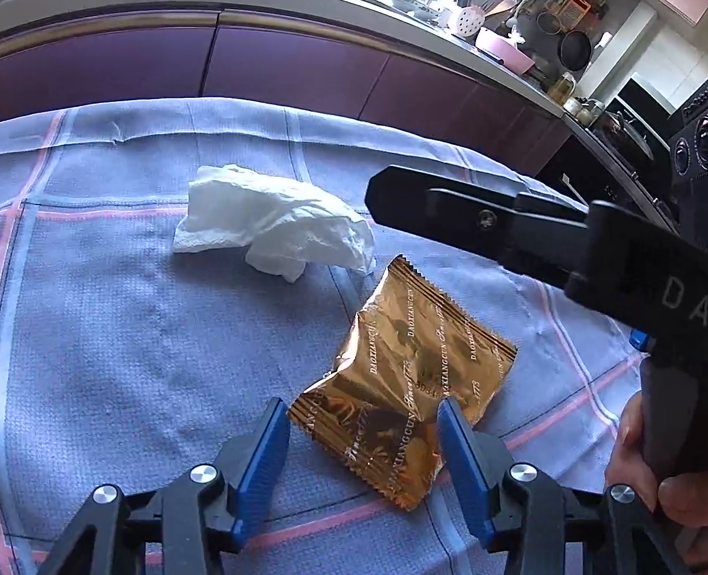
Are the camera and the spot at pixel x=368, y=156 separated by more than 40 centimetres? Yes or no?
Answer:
No
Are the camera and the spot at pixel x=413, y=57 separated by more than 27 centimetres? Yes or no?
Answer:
Yes
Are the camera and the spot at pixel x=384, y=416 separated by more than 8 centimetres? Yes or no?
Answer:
Yes
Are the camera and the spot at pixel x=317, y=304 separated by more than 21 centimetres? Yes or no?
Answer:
No
